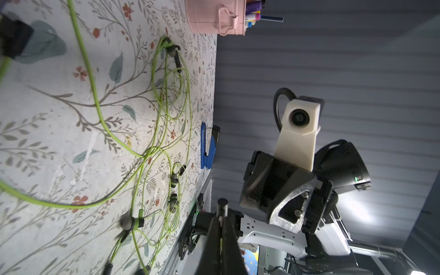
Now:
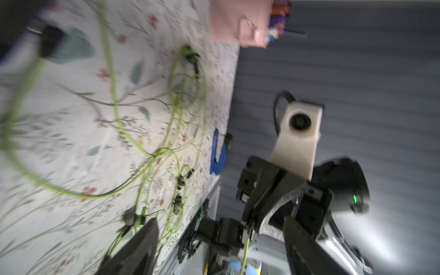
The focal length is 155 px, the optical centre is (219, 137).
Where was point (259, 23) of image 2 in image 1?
[237, 11]
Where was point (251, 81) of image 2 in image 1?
[232, 71]
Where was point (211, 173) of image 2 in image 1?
[202, 167]
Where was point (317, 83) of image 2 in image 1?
[294, 68]
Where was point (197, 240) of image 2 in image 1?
[196, 235]
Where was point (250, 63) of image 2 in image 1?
[229, 53]
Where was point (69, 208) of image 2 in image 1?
[61, 221]
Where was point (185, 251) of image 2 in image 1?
[185, 247]
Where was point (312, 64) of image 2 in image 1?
[288, 49]
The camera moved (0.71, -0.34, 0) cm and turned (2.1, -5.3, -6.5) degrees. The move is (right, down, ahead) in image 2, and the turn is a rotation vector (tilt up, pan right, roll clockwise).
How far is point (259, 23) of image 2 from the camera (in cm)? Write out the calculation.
In image 1: (237, 11)
Lens distortion: small, but non-square pixels can throw off triangulation
Depth ~ 24.8 cm
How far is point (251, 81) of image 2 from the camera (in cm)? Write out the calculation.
In image 1: (232, 71)
Lens distortion: small
Without the rotation = (232, 71) rotated by (-2.1, 5.3, 6.5) degrees = (253, 79)
Disparity in x = 253 - 251 = 2 px, too small to triangulate
Depth ~ 66.0 cm
